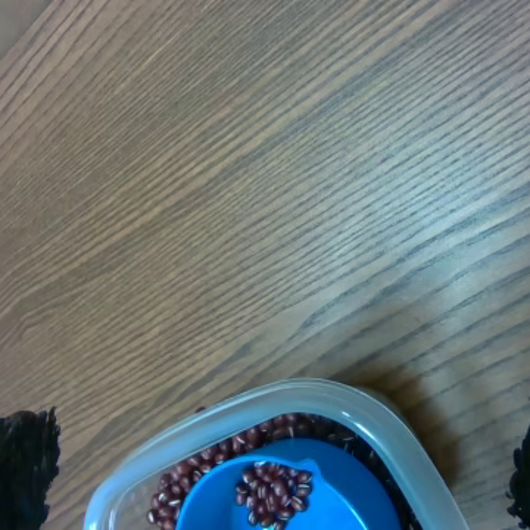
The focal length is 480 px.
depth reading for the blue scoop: 16.8 centimeters.
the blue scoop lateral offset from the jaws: 1.9 centimeters to the right.
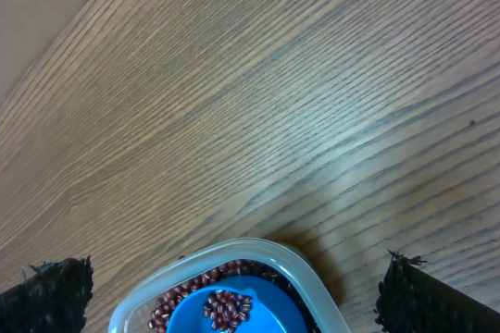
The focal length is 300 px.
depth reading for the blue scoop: 16.7 centimeters.
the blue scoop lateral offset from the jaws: 2.0 centimeters to the right.
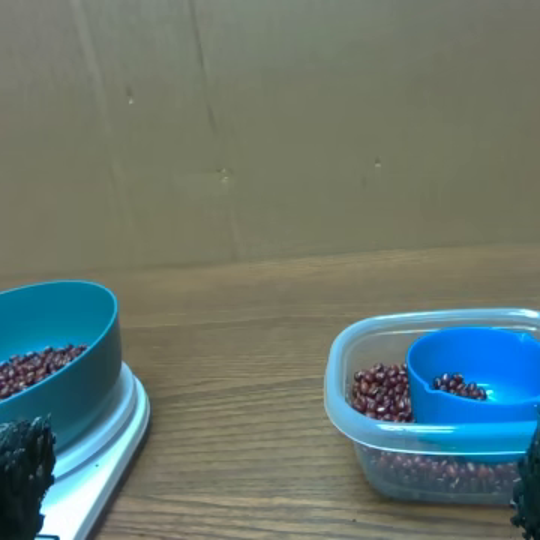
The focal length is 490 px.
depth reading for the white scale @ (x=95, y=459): 32.4 centimeters.
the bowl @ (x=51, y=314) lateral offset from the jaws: 20.1 centimeters to the left.
